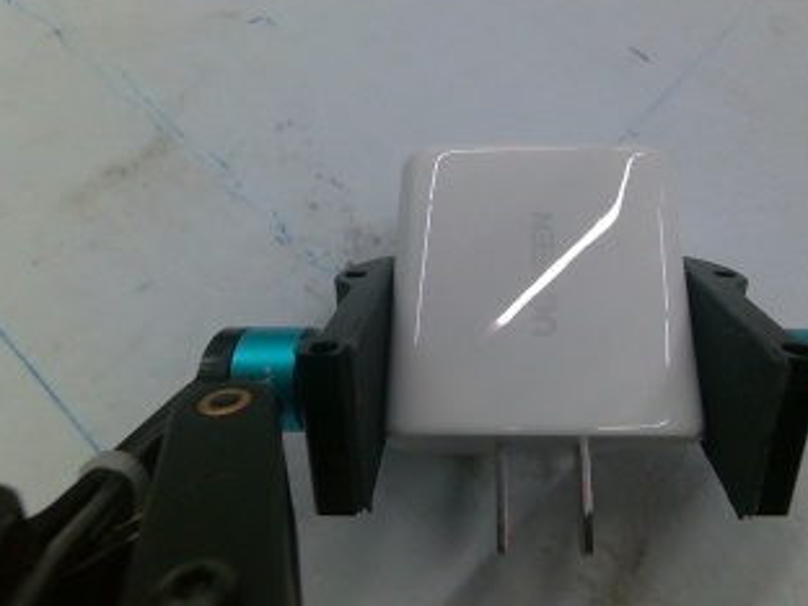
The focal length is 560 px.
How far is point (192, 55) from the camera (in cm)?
14.0
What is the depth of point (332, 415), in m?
0.067
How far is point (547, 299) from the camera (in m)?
0.076
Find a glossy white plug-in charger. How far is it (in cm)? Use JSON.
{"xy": [542, 348], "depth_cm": 7.4}
